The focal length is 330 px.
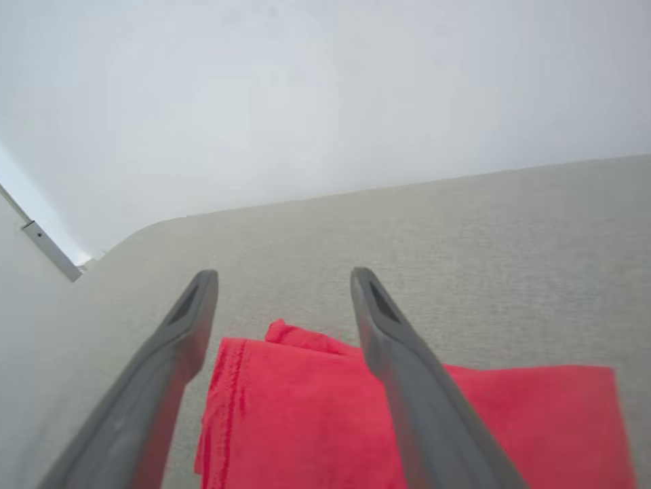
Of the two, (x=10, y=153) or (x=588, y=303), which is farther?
(x=10, y=153)

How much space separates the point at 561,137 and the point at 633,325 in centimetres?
41.1

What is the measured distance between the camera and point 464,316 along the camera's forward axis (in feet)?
0.777

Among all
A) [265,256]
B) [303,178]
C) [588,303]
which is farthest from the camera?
[303,178]

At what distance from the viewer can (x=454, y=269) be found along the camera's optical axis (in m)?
0.279

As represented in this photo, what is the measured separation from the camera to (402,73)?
52.5cm

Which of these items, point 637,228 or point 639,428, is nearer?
point 639,428

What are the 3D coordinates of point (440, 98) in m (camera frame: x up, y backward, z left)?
(0.218, -0.532, -0.172)

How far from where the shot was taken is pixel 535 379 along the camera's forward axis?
0.587 feet

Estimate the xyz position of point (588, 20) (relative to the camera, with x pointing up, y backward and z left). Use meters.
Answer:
(0.276, -0.440, -0.323)

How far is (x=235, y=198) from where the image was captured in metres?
0.732

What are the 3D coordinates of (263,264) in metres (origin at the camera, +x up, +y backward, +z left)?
(-0.022, -0.364, 0.068)

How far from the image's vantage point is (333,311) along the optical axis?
274 mm

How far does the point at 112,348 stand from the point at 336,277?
24.1 centimetres

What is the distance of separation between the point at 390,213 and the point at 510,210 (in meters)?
0.117

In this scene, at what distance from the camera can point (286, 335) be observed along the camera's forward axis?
24.3 cm

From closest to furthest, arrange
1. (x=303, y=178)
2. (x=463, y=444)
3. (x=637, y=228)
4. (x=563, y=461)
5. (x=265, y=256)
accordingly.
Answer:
(x=463, y=444) → (x=563, y=461) → (x=637, y=228) → (x=265, y=256) → (x=303, y=178)

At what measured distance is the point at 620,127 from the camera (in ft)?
1.613

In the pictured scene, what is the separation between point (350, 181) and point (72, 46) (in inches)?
23.96

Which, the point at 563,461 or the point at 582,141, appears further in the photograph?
the point at 582,141

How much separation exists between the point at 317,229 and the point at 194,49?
425mm

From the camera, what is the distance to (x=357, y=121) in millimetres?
580

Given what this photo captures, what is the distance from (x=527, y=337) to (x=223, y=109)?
60.4cm
